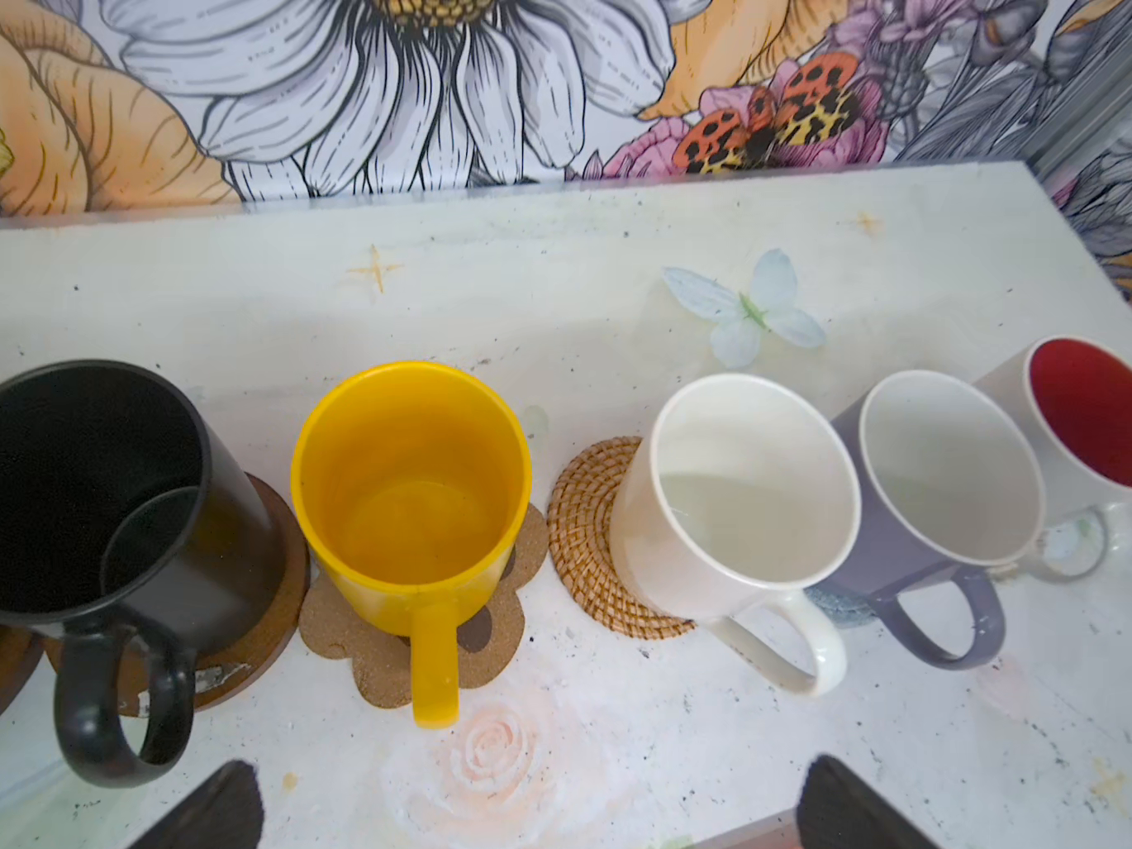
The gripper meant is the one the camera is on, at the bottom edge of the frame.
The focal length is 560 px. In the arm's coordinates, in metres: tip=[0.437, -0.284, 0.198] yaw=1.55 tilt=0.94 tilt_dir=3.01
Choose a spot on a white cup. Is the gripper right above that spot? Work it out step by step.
White cup: pixel (694, 563)
Where the gripper would land: (469, 789)
Offset right in the image ~ 0.071 m
Offset up in the image ~ 0.066 m
Image right, in the arm's axes = (cos(yaw), sin(yaw)) = (cos(1.55), sin(1.55)) = (0.021, 1.000)
Image up, in the arm's axes = (-sin(yaw), cos(yaw)) = (-1.000, 0.021)
Move = offset right * image right + offset up * image up = 0.071 * (0.021, 1.000) + 0.066 * (-1.000, 0.021) = (-0.065, 0.072) m
New position = tip + move = (0.437, -0.284) + (-0.065, 0.072) = (0.372, -0.212) m
Distance to move = sqrt((-0.065)**2 + 0.072**2) = 0.097 m
Lined up (within 0.02 m)? 0.097 >= 0.02, so no
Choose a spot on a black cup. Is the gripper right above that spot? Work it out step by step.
Black cup: pixel (93, 528)
Where the gripper would land: (469, 789)
Offset right in the image ~ -0.163 m
Offset up in the image ~ 0.093 m
Image right, in the arm's axes = (cos(yaw), sin(yaw)) = (cos(1.55), sin(1.55)) = (0.021, 1.000)
Image up, in the arm's axes = (-sin(yaw), cos(yaw)) = (-1.000, 0.021)
Move = offset right * image right + offset up * image up = -0.163 * (0.021, 1.000) + 0.093 * (-1.000, 0.021) = (-0.096, -0.161) m
New position = tip + move = (0.437, -0.284) + (-0.096, -0.161) = (0.341, -0.445) m
Distance to move = sqrt((-0.096)**2 + (-0.161)**2) = 0.187 m
Lined up (within 0.02 m)? 0.187 >= 0.02, so no
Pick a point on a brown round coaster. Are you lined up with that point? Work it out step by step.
Brown round coaster: pixel (594, 473)
Where the gripper would land: (469, 789)
Offset right in the image ~ 0.063 m
Offset up in the image ~ 0.147 m
Image right, in the arm's axes = (cos(yaw), sin(yaw)) = (cos(1.55), sin(1.55)) = (0.021, 1.000)
Image up, in the arm's axes = (-sin(yaw), cos(yaw)) = (-1.000, 0.021)
Move = offset right * image right + offset up * image up = 0.063 * (0.021, 1.000) + 0.147 * (-1.000, 0.021) = (-0.146, 0.066) m
New position = tip + move = (0.437, -0.284) + (-0.146, 0.066) = (0.291, -0.218) m
Distance to move = sqrt((-0.146)**2 + 0.066**2) = 0.160 m
Lined up (within 0.02 m)? 0.160 >= 0.02, so no
